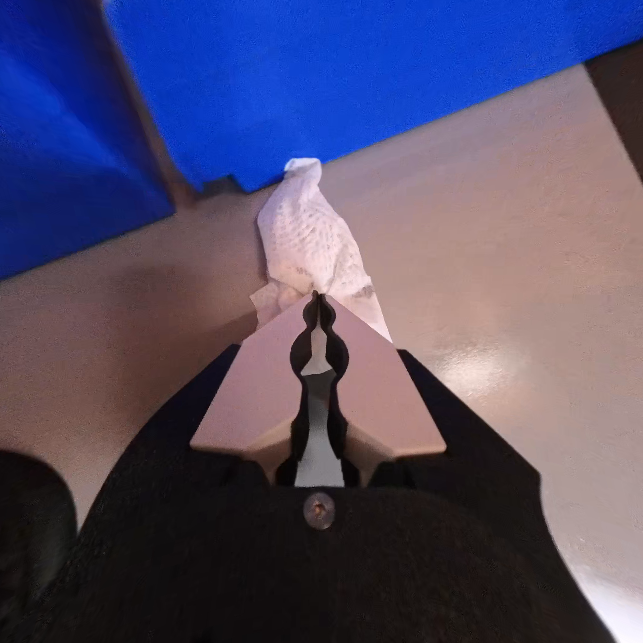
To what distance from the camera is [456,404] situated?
0.245 feet

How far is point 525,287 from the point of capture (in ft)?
0.503

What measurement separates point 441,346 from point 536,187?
0.109 metres

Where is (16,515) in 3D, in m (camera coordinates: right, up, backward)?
(-0.151, -0.096, -0.133)

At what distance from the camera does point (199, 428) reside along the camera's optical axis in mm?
68

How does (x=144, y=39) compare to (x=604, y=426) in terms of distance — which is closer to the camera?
(x=144, y=39)

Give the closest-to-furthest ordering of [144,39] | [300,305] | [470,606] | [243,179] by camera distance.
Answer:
[470,606] → [144,39] → [300,305] → [243,179]

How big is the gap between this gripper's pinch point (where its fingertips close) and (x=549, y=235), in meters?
0.135

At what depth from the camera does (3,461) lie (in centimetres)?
14.3

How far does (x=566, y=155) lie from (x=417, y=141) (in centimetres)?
8.7

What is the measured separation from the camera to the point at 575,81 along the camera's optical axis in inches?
6.35

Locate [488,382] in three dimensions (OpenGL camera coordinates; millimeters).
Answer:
(93, -34, -150)

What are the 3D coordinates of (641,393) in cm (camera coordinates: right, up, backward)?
(17.5, -3.9, -14.8)

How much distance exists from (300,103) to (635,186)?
0.196 m

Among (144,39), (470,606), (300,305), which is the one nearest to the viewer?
(470,606)

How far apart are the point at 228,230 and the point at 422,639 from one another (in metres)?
0.171

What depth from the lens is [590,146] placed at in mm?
158

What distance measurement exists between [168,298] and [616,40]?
0.961 ft

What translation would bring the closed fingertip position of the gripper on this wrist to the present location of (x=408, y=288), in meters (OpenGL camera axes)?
(0.050, 0.004, -0.002)

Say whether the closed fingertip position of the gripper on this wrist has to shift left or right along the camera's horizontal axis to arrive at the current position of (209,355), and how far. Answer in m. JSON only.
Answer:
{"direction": "left", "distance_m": 0.064}

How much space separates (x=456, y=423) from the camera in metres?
0.070

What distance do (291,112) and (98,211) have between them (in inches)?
4.06

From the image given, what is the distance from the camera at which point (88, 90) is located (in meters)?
0.106

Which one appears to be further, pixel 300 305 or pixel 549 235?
pixel 549 235

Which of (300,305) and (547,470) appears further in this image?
(547,470)

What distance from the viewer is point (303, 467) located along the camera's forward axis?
14.8cm

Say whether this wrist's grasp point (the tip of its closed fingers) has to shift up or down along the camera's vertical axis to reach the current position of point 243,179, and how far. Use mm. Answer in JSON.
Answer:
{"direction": "up", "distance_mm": 61}
